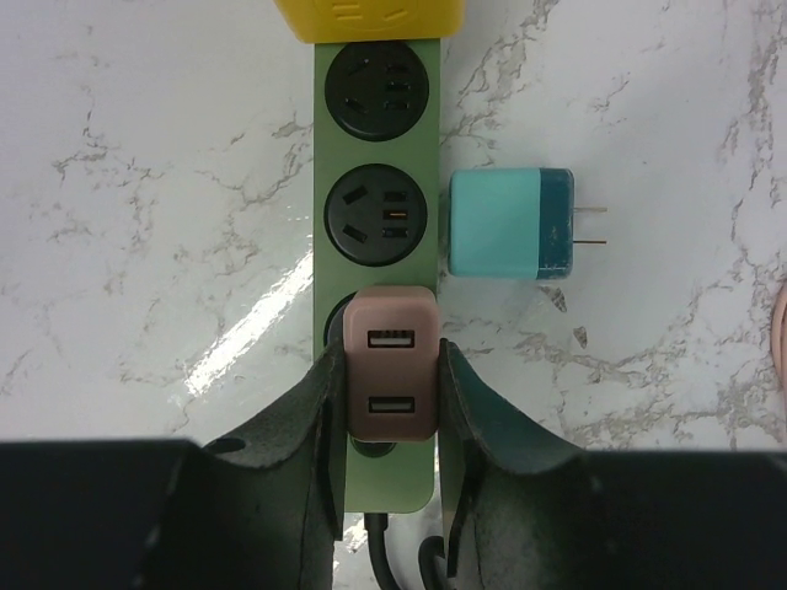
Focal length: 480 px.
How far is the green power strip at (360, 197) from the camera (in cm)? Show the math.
Real size ≈ 4.5 cm
Endpoints: (314, 197), (438, 197)
Size in the image = 438 − 314 = 124 px
Distance = focal length × real size / size in the image = 480 × 4.5 / 124 = 17.4 cm
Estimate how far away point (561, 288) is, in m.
0.202
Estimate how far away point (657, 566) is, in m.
0.029
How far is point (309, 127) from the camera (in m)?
0.201
